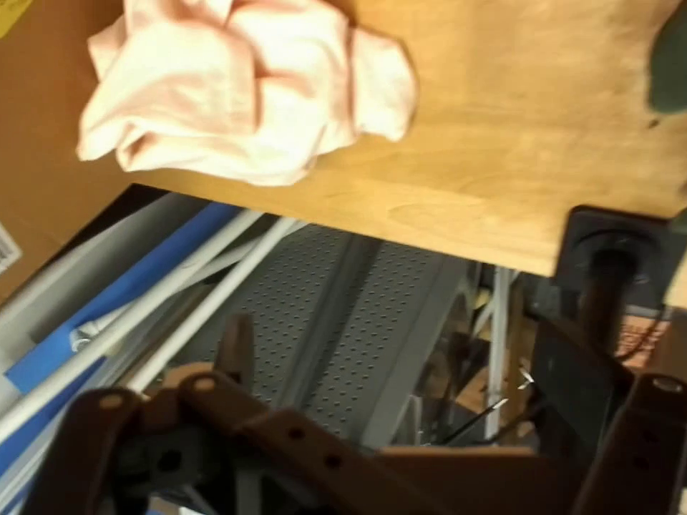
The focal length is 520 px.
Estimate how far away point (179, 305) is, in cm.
118.6
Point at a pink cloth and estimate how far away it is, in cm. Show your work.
Position in the image: (247, 84)
Edges: (94, 92), (416, 92)
Span in pixels = 416 − 94 = 322 px
Actual span ≈ 22.3 cm
Depth = focal length × actual span / span in pixels = 520 × 22.3 / 322 = 36.0 cm
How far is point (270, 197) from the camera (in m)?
0.550
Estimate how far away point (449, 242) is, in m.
0.464
